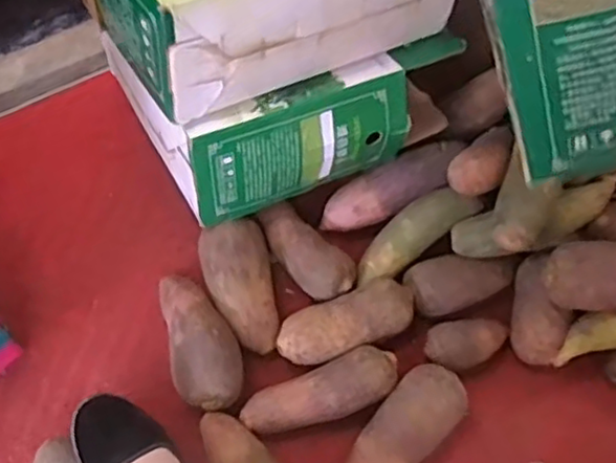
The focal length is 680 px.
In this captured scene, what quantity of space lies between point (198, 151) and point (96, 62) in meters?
0.388

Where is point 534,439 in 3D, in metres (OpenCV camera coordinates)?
(0.258, 0.241, 0.794)

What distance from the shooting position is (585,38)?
485mm

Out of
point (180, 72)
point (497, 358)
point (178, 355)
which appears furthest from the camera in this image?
point (497, 358)

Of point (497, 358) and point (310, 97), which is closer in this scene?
point (310, 97)

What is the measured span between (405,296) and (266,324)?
0.168m

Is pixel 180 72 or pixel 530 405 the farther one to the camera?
pixel 530 405

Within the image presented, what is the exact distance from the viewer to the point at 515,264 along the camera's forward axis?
86.4 centimetres

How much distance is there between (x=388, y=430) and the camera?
729 millimetres

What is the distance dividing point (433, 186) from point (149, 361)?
40.5 centimetres

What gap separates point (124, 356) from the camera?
2.661 feet

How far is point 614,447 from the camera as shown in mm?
790

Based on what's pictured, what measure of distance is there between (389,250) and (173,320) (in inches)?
10.85

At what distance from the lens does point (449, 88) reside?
40.33 inches

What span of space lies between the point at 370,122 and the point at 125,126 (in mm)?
363

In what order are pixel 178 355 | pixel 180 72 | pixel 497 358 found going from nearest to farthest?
pixel 180 72 < pixel 178 355 < pixel 497 358

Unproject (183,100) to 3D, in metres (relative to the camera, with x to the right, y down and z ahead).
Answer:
(-0.126, -0.129, 0.678)

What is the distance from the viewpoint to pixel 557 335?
78.8 cm

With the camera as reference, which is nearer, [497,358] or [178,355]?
[178,355]

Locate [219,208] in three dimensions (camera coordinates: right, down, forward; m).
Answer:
(-0.106, -0.025, 0.792)

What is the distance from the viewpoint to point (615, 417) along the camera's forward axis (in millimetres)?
799

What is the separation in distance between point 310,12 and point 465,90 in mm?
361

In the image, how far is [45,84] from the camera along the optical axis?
0.981m
